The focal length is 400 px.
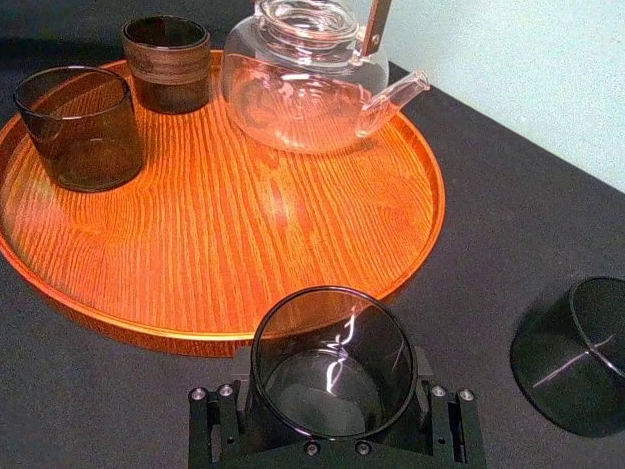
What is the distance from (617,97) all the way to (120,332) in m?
0.436

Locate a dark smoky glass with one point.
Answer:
(333,360)

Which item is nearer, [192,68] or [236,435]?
[236,435]

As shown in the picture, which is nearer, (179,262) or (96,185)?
(179,262)

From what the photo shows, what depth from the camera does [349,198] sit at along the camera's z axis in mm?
305

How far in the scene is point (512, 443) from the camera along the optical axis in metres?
0.197

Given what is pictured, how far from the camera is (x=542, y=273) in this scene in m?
0.282

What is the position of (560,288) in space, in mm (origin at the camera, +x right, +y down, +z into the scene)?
(175, 38, 274)

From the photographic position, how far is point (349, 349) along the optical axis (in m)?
0.197

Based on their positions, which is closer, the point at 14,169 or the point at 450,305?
the point at 450,305

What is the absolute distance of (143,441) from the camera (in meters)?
0.176

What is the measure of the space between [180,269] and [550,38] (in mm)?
391

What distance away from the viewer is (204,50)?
332 mm

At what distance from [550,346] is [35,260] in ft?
0.951

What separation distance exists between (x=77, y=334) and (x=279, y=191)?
0.161 meters

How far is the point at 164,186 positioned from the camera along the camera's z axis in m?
0.288

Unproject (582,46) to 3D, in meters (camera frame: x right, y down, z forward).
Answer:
(0.244, -0.170, 0.354)

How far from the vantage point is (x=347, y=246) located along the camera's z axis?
0.270 m
